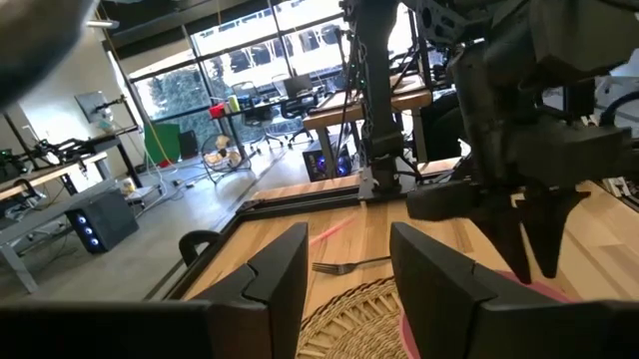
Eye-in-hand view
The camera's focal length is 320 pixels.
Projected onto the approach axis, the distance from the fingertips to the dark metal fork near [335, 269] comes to 35.0 cm.
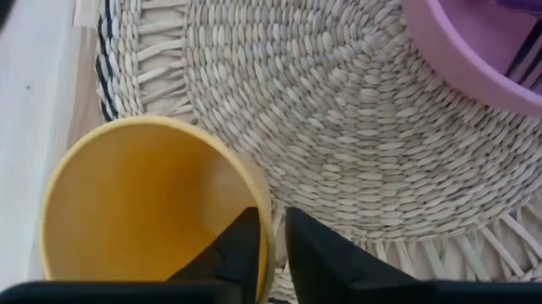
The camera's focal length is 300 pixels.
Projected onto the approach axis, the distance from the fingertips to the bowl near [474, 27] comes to 8.6 cm.
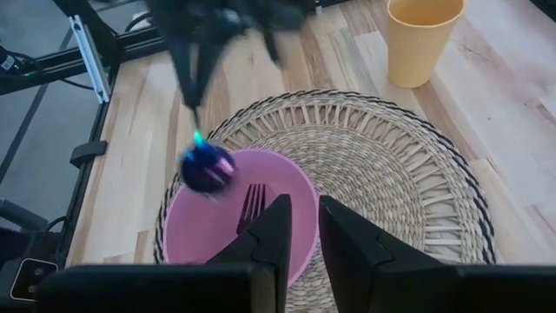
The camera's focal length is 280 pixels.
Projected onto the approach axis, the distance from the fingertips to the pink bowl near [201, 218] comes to 16.8 cm.
